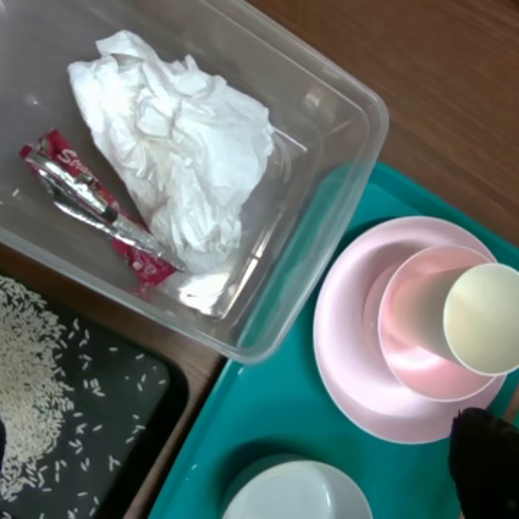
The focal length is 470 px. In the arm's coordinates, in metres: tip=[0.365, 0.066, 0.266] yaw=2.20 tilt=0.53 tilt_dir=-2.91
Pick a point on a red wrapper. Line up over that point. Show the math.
Red wrapper: at (152, 268)
Going straight down, the gripper lands at: (159, 327)
Error right in the image ≈ 0.000 m
Error up in the image ≈ 0.034 m
Image right, in the arm's axes = (cos(yaw), sin(yaw)) = (cos(2.20), sin(2.20)) = (-0.589, 0.808)
Image up, in the arm's axes = (-sin(yaw), cos(yaw)) = (-0.808, -0.589)
Move = error right · image right + error up · image up = 0.000 · (-0.589, 0.808) + 0.034 · (-0.808, -0.589) = (-0.027, -0.020) m
Target = tip + move = (0.365, 0.066) + (-0.027, -0.020) = (0.338, 0.046) m
Length of the move = √((-0.027)² + (-0.020)²) = 0.034 m
Already lined up (within 0.02 m)? 0.034 ≥ 0.02, so no
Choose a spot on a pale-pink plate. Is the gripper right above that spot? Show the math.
Pale-pink plate: at (389, 411)
Going straight down, the gripper lands at: (159, 327)
Error right in the image ≈ 0.199 m
Error up in the image ≈ -0.084 m
Image right, in the arm's axes = (cos(yaw), sin(yaw)) = (cos(2.20), sin(2.20)) = (-0.589, 0.808)
Image up, in the arm's axes = (-sin(yaw), cos(yaw)) = (-0.808, -0.589)
Move = error right · image right + error up · image up = 0.199 · (-0.589, 0.808) + (-0.084) · (-0.808, -0.589) = (-0.049, 0.210) m
Target = tip + move = (0.365, 0.066) + (-0.049, 0.210) = (0.316, 0.276) m
Length of the move = √((-0.049)² + 0.210²) = 0.216 m
Lined up (within 0.02 m)? 0.216 ≥ 0.02, so no
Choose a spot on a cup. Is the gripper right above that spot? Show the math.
Cup: at (466, 315)
Going straight down, the gripper lands at: (159, 327)
Error right in the image ≈ 0.213 m
Error up in the image ≈ 0.003 m
Image right, in the arm's axes = (cos(yaw), sin(yaw)) = (cos(2.20), sin(2.20)) = (-0.589, 0.808)
Image up, in the arm's axes = (-sin(yaw), cos(yaw)) = (-0.808, -0.589)
Move = error right · image right + error up · image up = 0.213 · (-0.589, 0.808) + 0.003 · (-0.808, -0.589) = (-0.128, 0.170) m
Target = tip + move = (0.365, 0.066) + (-0.128, 0.170) = (0.237, 0.236) m
Length of the move = √((-0.128)² + 0.170²) = 0.213 m
Lined up (within 0.02 m)? 0.213 ≥ 0.02, so no
